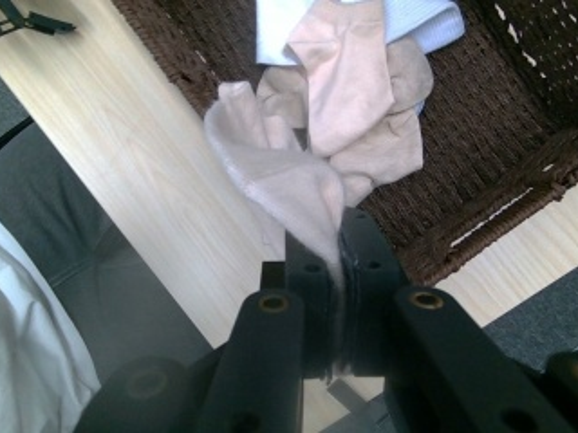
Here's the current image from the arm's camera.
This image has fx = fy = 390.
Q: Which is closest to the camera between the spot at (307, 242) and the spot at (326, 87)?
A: The spot at (307, 242) is closer.
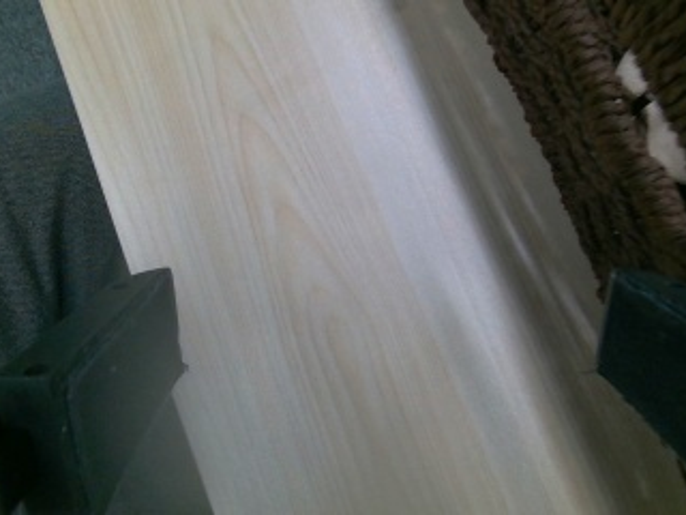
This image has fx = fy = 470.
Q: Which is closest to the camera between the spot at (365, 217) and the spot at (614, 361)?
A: The spot at (614, 361) is closer.
